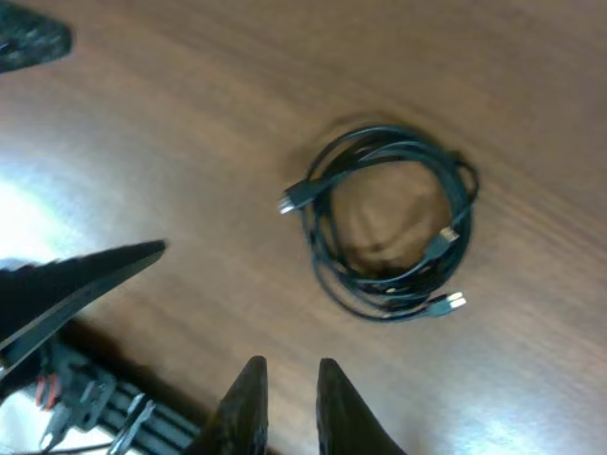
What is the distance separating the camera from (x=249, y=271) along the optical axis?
40.7 centimetres

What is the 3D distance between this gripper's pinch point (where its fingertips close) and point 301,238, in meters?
0.307

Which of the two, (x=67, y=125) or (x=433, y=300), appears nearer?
(x=433, y=300)

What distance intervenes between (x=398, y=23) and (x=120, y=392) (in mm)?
449

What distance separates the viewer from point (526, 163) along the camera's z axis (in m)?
0.379

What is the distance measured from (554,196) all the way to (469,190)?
7.5cm

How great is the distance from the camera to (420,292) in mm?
374

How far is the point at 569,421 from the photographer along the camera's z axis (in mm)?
380

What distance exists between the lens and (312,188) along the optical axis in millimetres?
375

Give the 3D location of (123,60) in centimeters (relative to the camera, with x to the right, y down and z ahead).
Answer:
(-18.6, -17.3, 41.6)

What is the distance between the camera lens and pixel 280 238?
0.404m

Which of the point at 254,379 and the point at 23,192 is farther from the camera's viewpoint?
the point at 23,192

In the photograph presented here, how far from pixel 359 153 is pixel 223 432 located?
13.55 inches

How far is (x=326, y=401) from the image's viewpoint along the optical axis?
0.074 meters

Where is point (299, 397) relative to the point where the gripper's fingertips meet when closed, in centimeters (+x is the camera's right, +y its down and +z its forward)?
(-0.2, 13.4, 31.1)

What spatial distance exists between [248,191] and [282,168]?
4.1cm

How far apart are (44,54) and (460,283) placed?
35.9 cm

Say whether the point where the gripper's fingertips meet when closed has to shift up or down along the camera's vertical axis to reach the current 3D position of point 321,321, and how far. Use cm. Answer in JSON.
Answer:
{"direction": "down", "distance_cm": 5.7}

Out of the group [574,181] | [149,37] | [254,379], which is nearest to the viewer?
[254,379]

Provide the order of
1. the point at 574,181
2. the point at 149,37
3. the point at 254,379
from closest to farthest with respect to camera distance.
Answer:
the point at 254,379
the point at 574,181
the point at 149,37

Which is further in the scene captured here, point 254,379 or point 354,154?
point 354,154

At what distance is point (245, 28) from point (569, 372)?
0.447 meters

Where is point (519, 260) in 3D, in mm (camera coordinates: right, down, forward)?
(198, 31, 381)

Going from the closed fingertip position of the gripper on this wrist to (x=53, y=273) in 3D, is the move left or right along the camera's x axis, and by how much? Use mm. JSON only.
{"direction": "left", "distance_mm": 78}

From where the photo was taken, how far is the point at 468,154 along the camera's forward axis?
38.4 centimetres

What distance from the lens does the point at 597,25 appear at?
0.370 metres

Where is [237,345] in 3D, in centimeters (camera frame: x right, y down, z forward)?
(-6.7, 11.9, 41.1)
